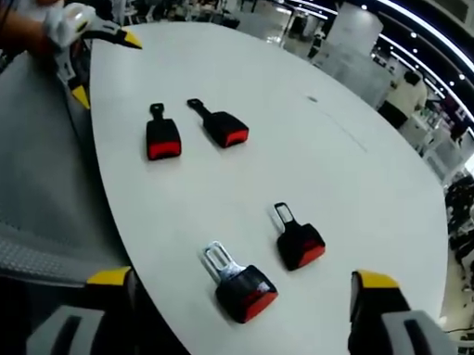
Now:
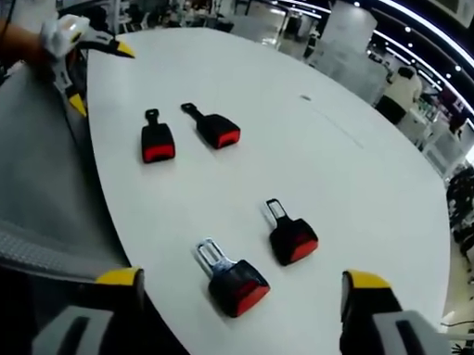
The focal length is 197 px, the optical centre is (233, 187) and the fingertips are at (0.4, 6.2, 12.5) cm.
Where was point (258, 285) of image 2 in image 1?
[266, 290]
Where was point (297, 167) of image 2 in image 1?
[303, 169]
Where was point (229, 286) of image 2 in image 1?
[237, 292]
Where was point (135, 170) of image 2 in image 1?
[140, 167]
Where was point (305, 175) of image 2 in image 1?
[311, 178]
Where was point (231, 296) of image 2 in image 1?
[239, 302]
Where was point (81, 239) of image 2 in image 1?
[81, 241]
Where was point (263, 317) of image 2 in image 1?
[271, 322]
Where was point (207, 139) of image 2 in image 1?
[214, 137]
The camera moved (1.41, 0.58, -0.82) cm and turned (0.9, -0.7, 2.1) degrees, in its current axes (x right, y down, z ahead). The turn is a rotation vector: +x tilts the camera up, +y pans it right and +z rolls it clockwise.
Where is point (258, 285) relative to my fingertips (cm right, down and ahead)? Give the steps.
In image 1: (266, 290)
Lens distortion: too large to triangulate
Depth: about 17.0 cm
Right of the camera: about 2.3 cm
Down from the camera: about 9.3 cm
From the fingertips = (right, down, depth) - fingertips = (2.3, 9.3, 17.0) - (0.4, 6.2, 12.5) = (1.9, 3.1, 4.5) cm
Between the fingers? no
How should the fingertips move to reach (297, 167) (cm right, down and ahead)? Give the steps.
In image 1: (303, 169)
Lens distortion: small
With the camera's turn undone = (303, 169) rotated by (-0.9, 0.7, -2.1) degrees = (305, 169)
Shift in x = 305 - 297 = 8 px, too small to triangulate
Depth: about 33.6 cm
Right of the camera: about 11.3 cm
Down from the camera: about -3.5 cm
From the fingertips = (right, down, depth) - fingertips = (11.3, -3.5, 33.6) - (0.4, 6.2, 12.5) = (10.9, -9.7, 21.1) cm
Between the fingers? no
